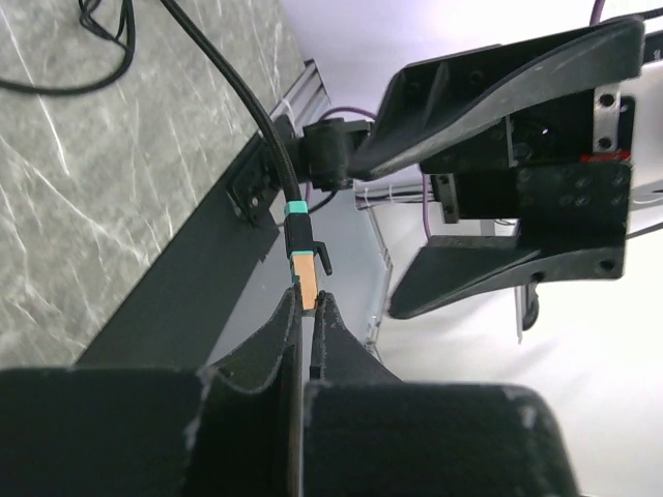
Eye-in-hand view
From the camera's point of view, is the surface at (x=598, y=389) or the surface at (x=252, y=154) farther away?
the surface at (x=598, y=389)
Not the pixel distance, the real one: how far is the surface at (x=598, y=389) from the surface at (x=442, y=317)? Use mm.
471 mm
Give me the depth of the surface at (x=375, y=67). Use mm.
724 mm
Estimate depth: the surface at (x=551, y=330). Use mm.
1071 mm
How distant is the surface at (x=495, y=372) from the surface at (x=551, y=330)? Use mm.
228 mm
I'd like to know which is nearer the camera: the surface at (x=627, y=351) or the surface at (x=495, y=372).
the surface at (x=627, y=351)
What's the distance to the surface at (x=442, y=317) from the camera position? Use mm.
1169 mm
